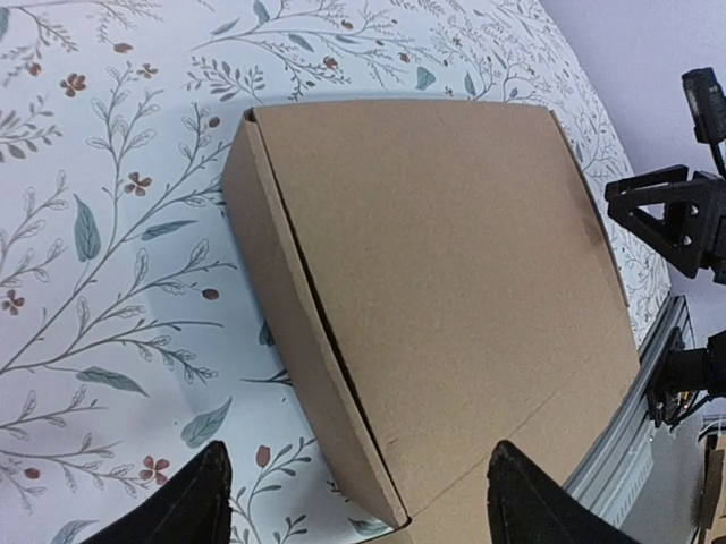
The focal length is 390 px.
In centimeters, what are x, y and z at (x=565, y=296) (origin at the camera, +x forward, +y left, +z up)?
(21.7, -12.8, -1.9)

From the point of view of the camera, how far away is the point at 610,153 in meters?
0.487

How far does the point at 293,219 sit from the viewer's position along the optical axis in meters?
0.146

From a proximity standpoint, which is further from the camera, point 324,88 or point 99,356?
point 324,88

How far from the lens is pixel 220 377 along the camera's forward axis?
173 millimetres

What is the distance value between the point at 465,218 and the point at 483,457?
0.383 ft

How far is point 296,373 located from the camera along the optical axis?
17.3cm

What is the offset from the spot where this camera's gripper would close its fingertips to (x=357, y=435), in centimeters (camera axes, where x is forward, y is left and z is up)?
(4.5, 0.1, -1.2)

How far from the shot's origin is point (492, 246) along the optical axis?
0.632 ft

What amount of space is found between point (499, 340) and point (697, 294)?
0.685 metres

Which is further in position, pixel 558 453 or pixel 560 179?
pixel 560 179

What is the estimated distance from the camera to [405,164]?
17.9cm

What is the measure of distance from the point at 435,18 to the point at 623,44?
1.478ft

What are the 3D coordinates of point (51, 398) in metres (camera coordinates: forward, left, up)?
(0.130, 0.140, -0.060)

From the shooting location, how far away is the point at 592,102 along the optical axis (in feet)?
1.678

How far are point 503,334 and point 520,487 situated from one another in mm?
116

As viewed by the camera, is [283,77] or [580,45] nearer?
[283,77]

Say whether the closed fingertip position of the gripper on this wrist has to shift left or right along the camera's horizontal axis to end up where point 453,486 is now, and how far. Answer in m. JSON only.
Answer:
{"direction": "right", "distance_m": 0.041}

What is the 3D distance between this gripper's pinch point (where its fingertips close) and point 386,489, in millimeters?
56

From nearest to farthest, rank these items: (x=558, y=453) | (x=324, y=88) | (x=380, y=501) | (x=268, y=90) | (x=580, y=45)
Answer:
(x=380, y=501) → (x=558, y=453) → (x=268, y=90) → (x=324, y=88) → (x=580, y=45)

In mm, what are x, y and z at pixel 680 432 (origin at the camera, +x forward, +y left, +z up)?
(440, -525, -272)

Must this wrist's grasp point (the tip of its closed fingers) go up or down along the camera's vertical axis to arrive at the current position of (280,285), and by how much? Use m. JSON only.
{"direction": "up", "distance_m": 0.045}

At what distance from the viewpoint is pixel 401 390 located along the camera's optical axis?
149 mm

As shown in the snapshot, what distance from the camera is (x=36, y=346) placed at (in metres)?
0.132

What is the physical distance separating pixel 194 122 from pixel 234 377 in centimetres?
14.0

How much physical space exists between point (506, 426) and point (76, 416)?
8.04 inches

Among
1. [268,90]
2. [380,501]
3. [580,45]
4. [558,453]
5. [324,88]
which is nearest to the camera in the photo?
[380,501]
